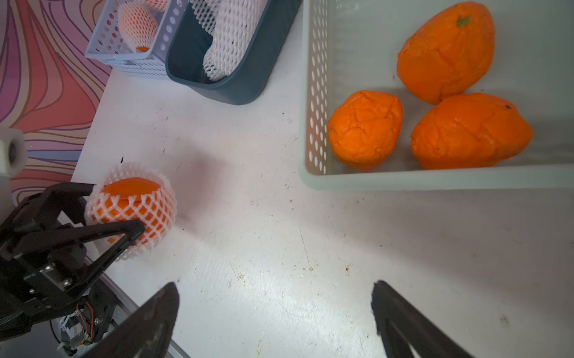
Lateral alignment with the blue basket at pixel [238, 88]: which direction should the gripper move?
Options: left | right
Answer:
left
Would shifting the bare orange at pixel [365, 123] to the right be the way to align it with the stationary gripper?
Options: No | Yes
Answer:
No
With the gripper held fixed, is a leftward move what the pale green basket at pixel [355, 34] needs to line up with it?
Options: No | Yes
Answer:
Yes
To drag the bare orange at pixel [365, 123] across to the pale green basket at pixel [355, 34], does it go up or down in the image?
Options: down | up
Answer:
up
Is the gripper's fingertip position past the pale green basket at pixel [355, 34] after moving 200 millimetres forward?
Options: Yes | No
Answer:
No
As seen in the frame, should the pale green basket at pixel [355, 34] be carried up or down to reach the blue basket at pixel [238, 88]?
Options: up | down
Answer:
down
